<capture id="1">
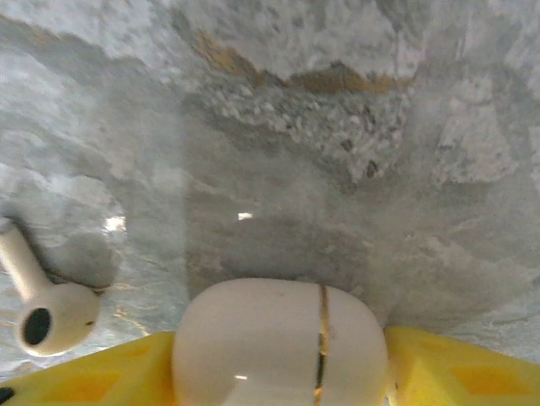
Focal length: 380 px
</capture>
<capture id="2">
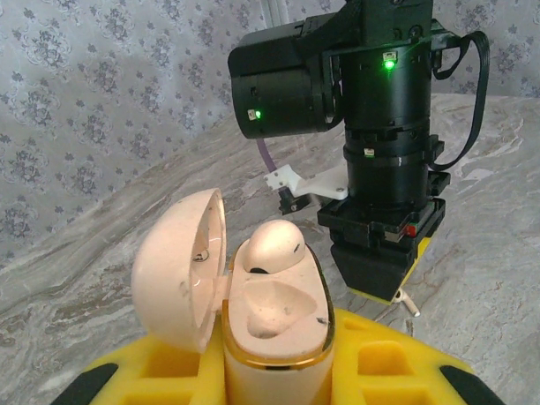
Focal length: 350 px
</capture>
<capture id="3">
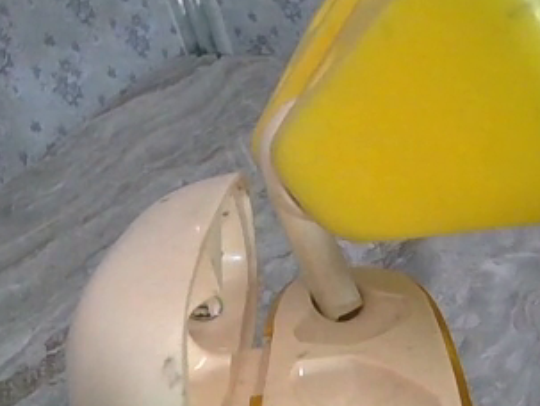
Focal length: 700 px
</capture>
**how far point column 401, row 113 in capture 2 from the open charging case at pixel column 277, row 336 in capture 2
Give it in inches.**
About 7.4 in

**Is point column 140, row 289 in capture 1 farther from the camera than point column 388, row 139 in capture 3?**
Yes

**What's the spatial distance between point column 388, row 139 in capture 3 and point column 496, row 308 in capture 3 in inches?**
About 13.1 in

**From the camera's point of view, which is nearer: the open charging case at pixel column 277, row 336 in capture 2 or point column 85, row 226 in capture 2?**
The open charging case at pixel column 277, row 336 in capture 2

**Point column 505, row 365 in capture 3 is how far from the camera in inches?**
About 13.6 in

